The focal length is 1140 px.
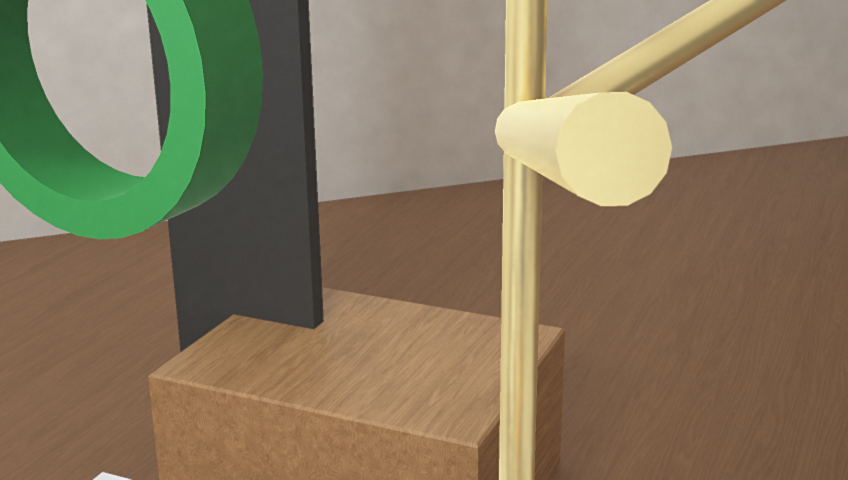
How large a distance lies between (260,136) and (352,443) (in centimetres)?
49.7

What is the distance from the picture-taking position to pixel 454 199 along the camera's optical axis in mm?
3204

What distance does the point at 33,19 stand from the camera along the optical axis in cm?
278.0

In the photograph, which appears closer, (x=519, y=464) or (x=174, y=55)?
(x=519, y=464)

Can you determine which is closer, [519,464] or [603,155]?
[603,155]

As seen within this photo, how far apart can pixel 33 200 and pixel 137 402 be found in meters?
1.881

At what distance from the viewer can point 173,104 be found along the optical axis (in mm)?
292

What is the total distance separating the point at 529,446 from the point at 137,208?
0.413 ft

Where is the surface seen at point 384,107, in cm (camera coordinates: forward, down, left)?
(316.9, -36.9, 11.0)

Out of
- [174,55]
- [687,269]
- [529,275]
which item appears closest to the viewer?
[529,275]

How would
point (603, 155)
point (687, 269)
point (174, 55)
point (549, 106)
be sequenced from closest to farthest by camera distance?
1. point (603, 155)
2. point (549, 106)
3. point (174, 55)
4. point (687, 269)

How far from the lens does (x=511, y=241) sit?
0.812 ft

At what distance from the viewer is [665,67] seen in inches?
9.86

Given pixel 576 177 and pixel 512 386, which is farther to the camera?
pixel 512 386

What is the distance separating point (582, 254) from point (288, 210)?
3.924 ft

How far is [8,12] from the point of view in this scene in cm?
33.4

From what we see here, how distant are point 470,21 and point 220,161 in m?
2.930

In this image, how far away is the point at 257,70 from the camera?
0.303 meters

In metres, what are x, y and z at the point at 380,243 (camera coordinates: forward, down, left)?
(2.891, 0.009, 0.110)

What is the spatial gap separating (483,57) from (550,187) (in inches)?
16.58

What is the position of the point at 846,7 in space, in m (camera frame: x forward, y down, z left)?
(3.585, -0.732, -1.331)

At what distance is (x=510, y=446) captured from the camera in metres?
0.265

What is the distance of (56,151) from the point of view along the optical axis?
340mm
